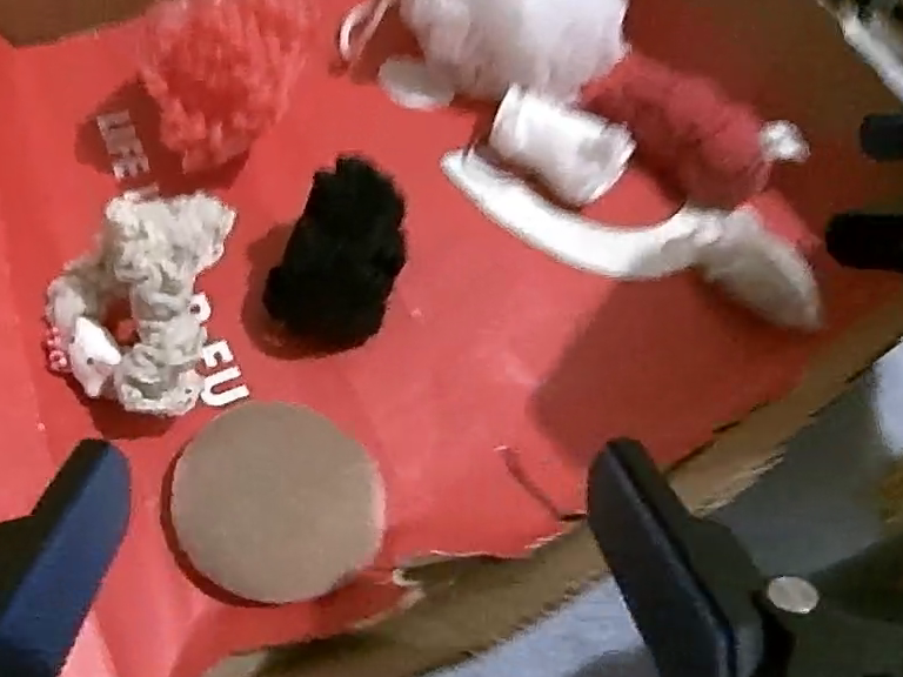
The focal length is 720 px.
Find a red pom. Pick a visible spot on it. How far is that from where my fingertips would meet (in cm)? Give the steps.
Where the fingertips would meet: pixel (354, 445), depth ≈ 13.1 cm
Red pom: pixel (227, 45), depth ≈ 20.5 cm
Forward = object depth - fingertip depth = 20.5 - 13.1 = 7.4 cm
Right of the fingertips ≈ -3.8 cm
Down from the fingertips ≈ -9.8 cm
Straight-line distance = √(forward² + right² + down²) = √(7.4² + (-3.8)² + (-9.8)²) = 12.9 cm
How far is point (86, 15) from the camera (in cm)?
27.2
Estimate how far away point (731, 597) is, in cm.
7.0
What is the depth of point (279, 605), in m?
0.16
